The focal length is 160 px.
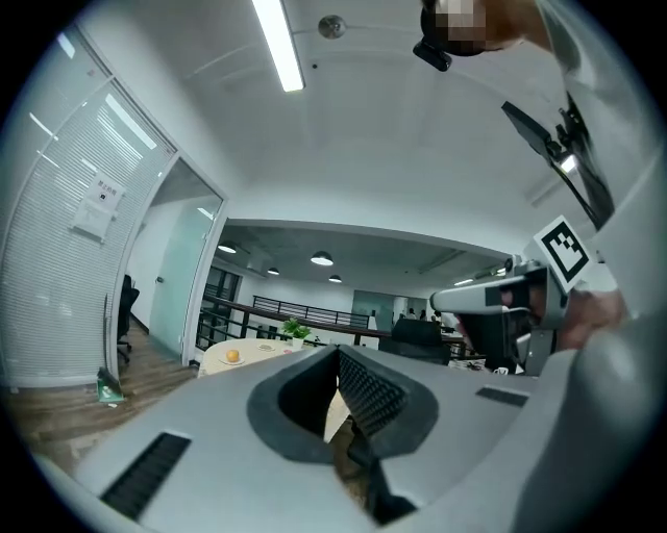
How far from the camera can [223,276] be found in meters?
5.945

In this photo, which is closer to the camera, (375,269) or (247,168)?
(247,168)

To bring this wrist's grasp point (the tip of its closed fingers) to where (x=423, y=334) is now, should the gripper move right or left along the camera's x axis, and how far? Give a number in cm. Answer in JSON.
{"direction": "right", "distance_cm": 64.4}

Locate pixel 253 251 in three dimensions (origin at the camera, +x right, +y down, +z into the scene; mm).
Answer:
(-2670, -543, 4919)

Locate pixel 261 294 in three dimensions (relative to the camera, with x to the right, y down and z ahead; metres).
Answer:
(-3.674, 1.349, 7.500)

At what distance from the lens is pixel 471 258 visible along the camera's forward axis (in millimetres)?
4506

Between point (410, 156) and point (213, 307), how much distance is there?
7.742 metres

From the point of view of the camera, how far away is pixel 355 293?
7164mm

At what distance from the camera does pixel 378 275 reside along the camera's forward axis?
6921 mm

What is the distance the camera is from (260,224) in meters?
2.122

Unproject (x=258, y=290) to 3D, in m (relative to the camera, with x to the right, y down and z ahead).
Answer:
(-3.804, 1.198, 7.538)

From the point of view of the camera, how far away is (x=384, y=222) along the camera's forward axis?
1.795 m

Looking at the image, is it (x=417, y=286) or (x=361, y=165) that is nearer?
(x=361, y=165)

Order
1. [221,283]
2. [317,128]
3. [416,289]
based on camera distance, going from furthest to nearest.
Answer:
[416,289] → [221,283] → [317,128]

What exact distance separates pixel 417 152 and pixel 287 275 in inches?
270.82

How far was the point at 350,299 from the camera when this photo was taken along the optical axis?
711.4 centimetres

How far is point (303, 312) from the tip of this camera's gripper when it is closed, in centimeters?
750.3

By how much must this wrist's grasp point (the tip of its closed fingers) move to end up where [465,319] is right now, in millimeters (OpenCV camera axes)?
(144, 6, 36)

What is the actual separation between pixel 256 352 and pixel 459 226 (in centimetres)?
257.4

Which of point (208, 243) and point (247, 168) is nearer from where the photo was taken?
point (208, 243)

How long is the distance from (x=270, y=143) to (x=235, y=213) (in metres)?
1.417

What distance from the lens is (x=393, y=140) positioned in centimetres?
197.8

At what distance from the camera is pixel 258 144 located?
2.194 m

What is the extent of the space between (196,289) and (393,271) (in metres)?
6.883

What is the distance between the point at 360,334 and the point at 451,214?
1.915 m

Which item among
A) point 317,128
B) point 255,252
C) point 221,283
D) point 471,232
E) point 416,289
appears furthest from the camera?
point 416,289

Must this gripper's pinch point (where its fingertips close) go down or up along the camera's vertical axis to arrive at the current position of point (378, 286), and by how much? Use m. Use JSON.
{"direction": "down", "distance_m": 0.807}
